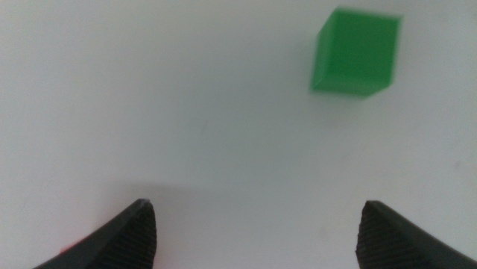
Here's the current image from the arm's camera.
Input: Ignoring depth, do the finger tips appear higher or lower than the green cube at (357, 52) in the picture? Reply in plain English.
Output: In the picture, the finger tips appear lower than the green cube at (357, 52).
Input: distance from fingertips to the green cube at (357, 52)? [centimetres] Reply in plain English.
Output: Distance from the claw tips to the green cube at (357, 52) is estimated at 17.6 cm.
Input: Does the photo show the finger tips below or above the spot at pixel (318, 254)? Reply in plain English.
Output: The finger tips appear above the spot at pixel (318, 254) in the photo.
